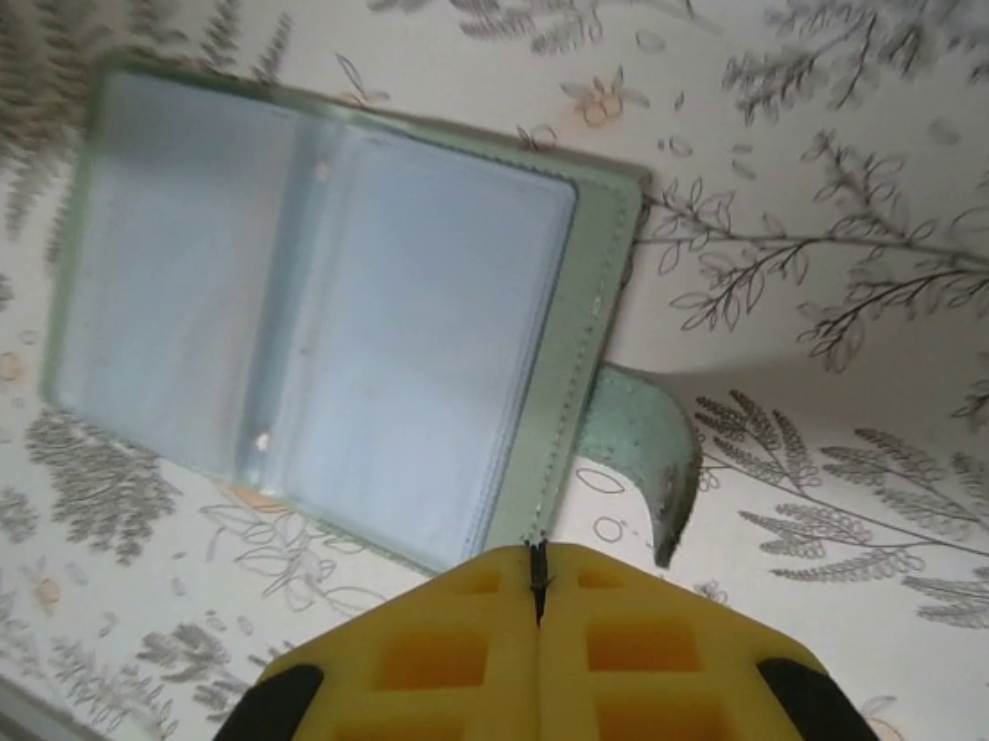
### What does the grey-green bifold wallet measure across, in inches? Leave out the unit.
4.0

